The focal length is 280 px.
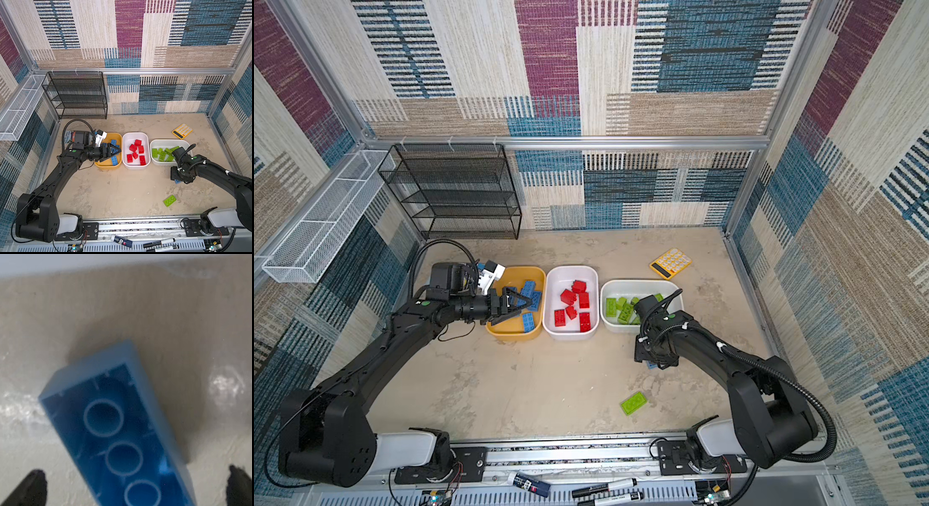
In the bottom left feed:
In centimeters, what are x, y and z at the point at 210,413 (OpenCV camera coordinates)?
(3.5, 1.2, 11.7)

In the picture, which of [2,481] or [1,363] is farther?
[2,481]

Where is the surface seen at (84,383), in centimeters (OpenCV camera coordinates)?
(-1.4, 0.0, 9.3)

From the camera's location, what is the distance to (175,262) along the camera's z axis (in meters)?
0.09

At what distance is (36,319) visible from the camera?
4.12 inches

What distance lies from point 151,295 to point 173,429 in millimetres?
54

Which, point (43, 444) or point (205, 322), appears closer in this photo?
point (205, 322)

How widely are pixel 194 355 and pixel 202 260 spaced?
34mm

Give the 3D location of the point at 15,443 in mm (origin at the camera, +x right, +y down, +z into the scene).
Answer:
(-47, 24, 128)

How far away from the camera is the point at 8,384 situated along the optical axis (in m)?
0.12

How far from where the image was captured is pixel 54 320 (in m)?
0.10

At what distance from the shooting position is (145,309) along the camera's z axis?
0.10 metres

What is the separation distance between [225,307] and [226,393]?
1.30 inches

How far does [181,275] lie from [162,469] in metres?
0.07

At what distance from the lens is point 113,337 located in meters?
0.11

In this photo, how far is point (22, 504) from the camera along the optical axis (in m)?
0.08

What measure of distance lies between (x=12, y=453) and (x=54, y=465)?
0.02 metres

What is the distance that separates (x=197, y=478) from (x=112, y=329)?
0.07 m

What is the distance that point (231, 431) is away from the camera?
4.74 inches

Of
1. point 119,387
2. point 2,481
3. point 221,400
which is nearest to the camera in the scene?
point 119,387

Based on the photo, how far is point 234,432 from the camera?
12.0 centimetres

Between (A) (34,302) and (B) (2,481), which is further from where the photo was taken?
(B) (2,481)

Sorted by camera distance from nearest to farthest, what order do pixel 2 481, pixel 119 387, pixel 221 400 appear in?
pixel 119 387, pixel 221 400, pixel 2 481
